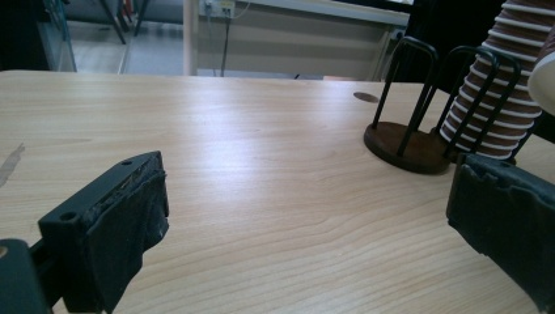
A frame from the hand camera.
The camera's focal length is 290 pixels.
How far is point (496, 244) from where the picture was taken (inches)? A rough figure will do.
around 3 in
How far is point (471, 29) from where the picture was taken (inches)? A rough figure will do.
around 52 in
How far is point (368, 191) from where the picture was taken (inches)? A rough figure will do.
around 11 in
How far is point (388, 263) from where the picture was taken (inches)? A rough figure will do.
around 8 in
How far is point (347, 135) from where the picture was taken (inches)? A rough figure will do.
around 15 in
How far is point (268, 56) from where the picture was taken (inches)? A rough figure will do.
around 63 in
